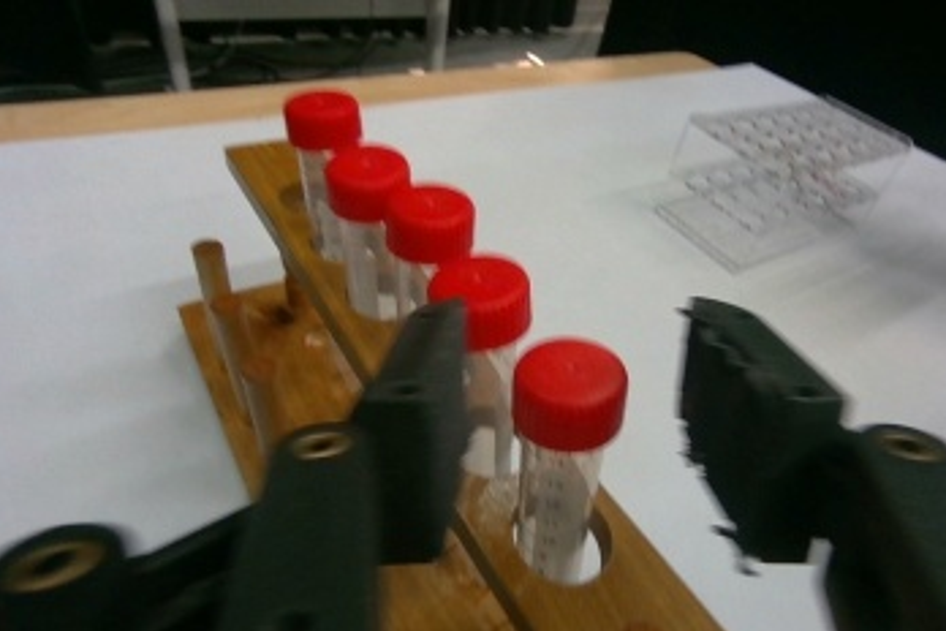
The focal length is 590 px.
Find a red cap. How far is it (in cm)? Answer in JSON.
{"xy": [566, 373], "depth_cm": 9.3}
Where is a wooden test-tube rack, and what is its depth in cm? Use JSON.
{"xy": [303, 346], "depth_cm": 25.4}
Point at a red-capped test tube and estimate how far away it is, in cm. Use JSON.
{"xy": [485, 278], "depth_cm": 12.0}
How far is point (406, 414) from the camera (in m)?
0.074
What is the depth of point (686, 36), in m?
1.461
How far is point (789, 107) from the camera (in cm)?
43.3
